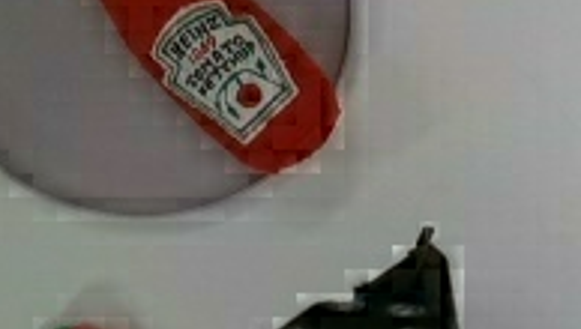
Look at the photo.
Not the pixel distance, the real one: how far is the point at (94, 52) from the point at (121, 279)? Use mm. Roughly is fine. Digits only. 127
What distance is the point at (220, 324) from the camera at? Use mm. Roughly is fine. Digits only. 527
Let me know the depth of the point at (121, 279). Use mm. Roughly is fine. Digits only. 533
Tell me if the point at (540, 82) is nearer to the camera than 200 mm. no
distance camera the point at (25, 297)
Use mm. Roughly is fine. Digits only. 540
Can you measure the point at (25, 297) to the point at (540, 82)? Use mm. Roughly is fine. Digits only. 312
